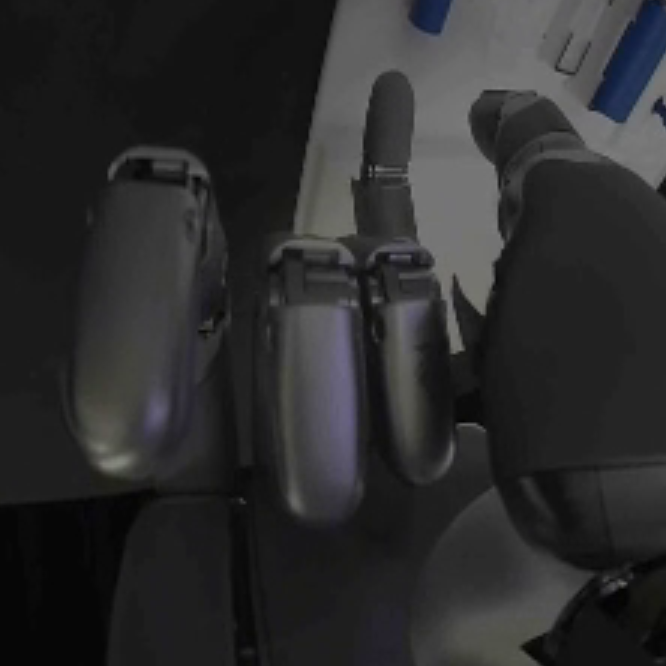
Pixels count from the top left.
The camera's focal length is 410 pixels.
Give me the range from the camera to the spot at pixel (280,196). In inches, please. 7.6
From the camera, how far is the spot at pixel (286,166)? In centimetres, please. 18.2
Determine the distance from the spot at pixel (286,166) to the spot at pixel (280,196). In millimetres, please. 15
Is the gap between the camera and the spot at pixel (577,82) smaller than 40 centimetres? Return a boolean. True
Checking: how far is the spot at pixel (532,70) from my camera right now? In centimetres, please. 17.1
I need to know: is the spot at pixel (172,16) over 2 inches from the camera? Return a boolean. True
